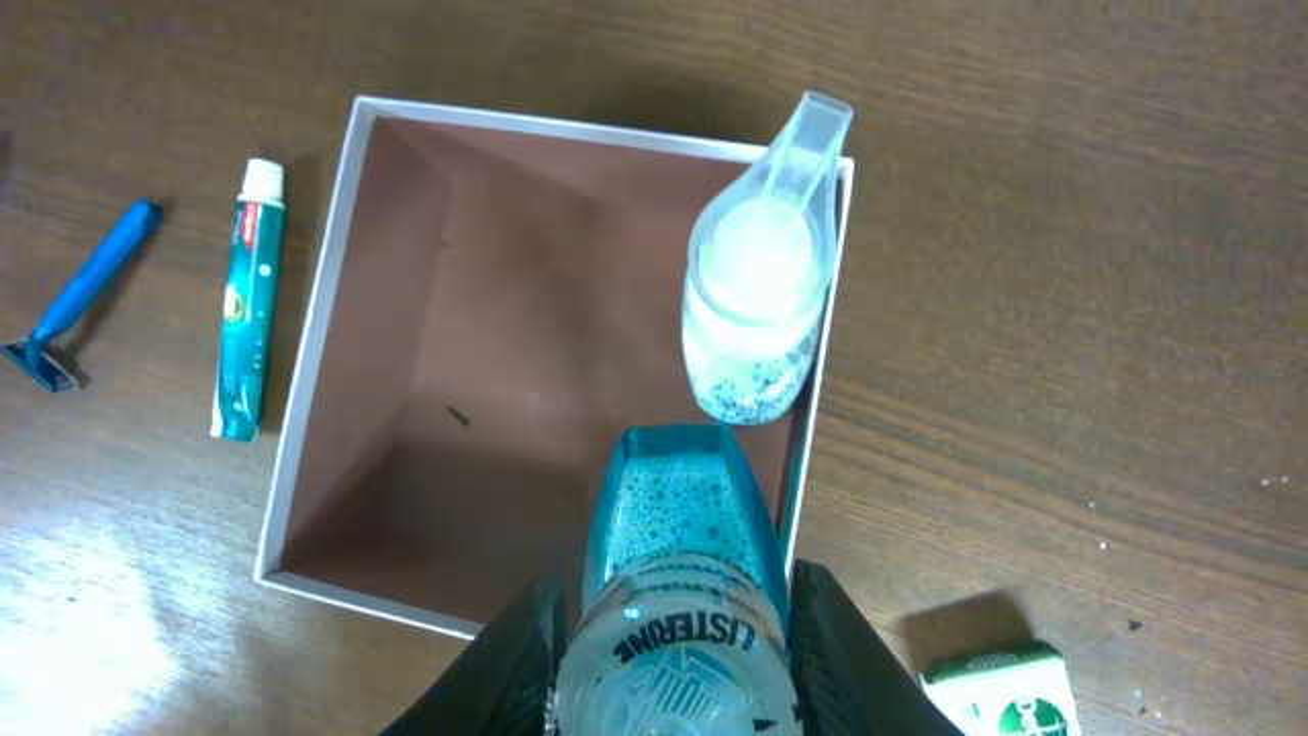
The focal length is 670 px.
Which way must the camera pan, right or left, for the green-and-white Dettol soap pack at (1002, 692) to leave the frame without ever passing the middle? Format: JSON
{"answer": "left"}
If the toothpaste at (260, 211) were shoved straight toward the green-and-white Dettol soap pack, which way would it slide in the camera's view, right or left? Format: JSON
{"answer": "right"}
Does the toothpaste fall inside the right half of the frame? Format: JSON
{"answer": "no"}
